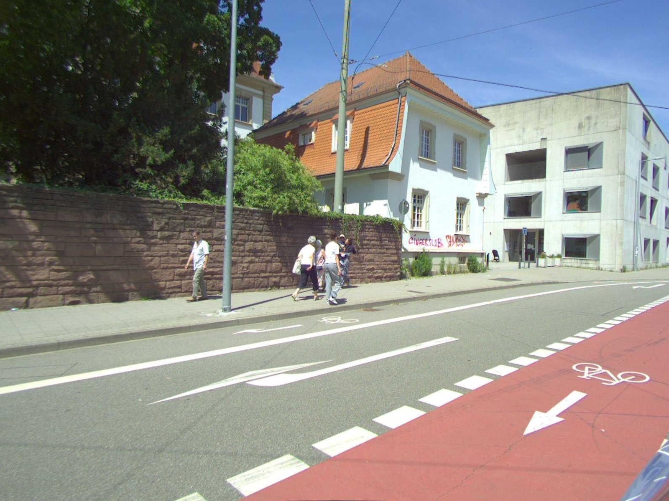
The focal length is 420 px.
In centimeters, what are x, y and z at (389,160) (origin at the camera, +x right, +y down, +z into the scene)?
(223, -355, 1686)

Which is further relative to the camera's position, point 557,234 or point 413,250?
point 557,234

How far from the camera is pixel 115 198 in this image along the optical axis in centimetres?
941

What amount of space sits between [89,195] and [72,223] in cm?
69

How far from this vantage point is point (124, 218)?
9546mm

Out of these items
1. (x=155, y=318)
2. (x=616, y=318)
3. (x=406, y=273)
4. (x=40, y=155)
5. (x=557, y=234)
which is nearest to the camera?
(x=155, y=318)

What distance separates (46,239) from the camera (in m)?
8.52

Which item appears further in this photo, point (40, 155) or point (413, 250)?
point (413, 250)

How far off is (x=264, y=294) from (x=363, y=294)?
9.49ft

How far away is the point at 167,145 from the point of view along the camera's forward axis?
11.7m

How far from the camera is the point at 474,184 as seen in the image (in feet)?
73.9

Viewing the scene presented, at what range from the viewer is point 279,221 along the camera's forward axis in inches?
493

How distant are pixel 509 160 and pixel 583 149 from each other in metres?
6.09

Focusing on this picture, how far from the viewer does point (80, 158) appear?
35.2ft

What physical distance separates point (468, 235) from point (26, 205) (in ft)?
63.1

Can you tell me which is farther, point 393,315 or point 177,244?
point 177,244

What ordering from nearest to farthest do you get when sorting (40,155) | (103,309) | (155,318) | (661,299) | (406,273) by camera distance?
(155,318)
(103,309)
(40,155)
(661,299)
(406,273)

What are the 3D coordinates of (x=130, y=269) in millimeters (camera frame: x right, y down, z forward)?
(-4740, 434, 9689)

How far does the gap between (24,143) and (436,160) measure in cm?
1579

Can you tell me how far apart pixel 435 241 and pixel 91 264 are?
14976mm

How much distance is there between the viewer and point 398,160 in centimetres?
1714

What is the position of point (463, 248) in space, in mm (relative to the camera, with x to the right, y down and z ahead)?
(6765, -93, 21713)

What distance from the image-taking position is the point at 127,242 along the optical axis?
9.61 meters
